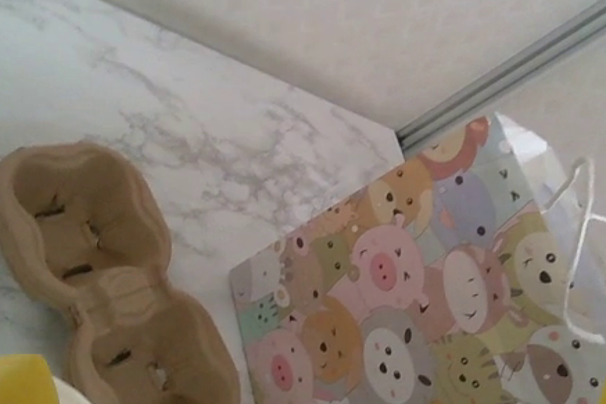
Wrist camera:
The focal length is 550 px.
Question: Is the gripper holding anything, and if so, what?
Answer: Nothing that can be seen

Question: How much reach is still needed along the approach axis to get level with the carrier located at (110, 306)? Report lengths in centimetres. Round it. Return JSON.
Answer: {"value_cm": 18}

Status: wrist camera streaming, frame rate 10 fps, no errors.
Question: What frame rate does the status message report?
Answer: The status message reports a frame rate of 10 fps.

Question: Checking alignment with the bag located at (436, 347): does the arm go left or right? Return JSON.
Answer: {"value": "right"}

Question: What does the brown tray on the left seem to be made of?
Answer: Molded paper pulp

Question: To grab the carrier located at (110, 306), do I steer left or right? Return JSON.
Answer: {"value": "left"}

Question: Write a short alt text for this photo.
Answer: Drink carrier and gift bag on marbled surface

